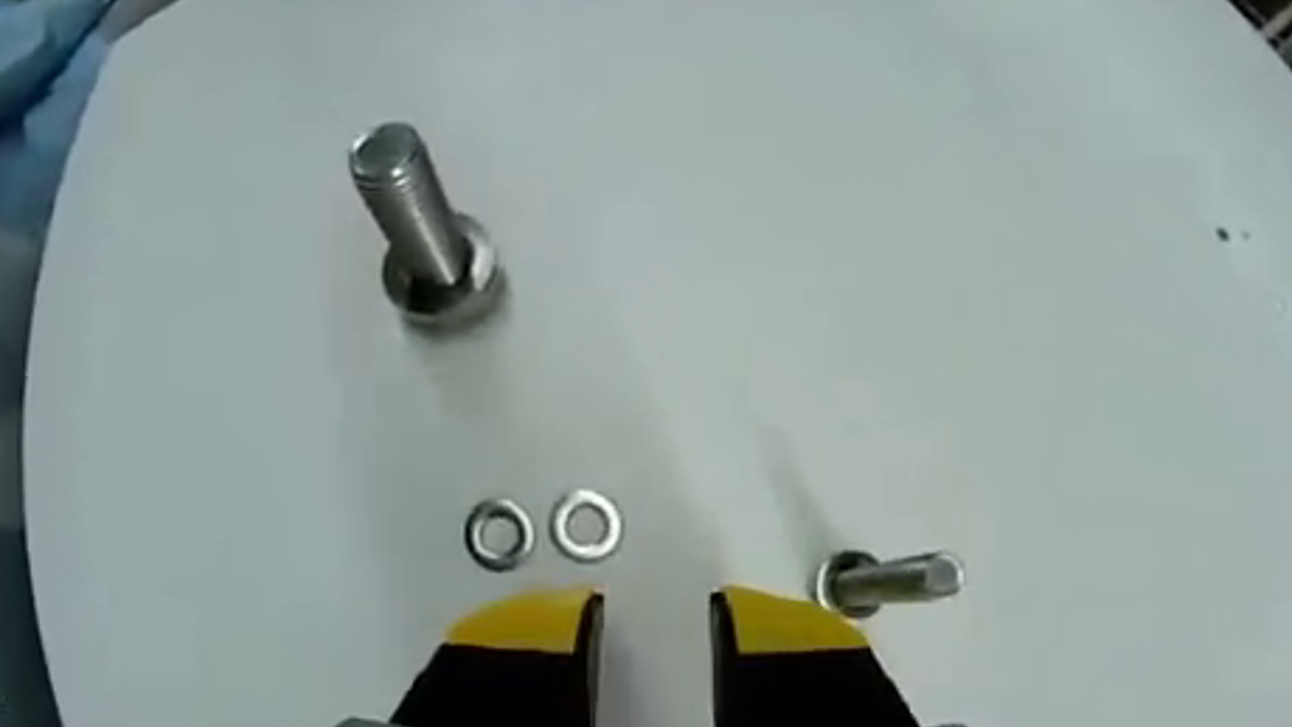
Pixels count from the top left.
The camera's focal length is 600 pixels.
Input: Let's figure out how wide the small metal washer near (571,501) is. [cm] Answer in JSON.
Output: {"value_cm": 1.9}
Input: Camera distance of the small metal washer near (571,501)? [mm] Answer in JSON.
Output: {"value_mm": 155}
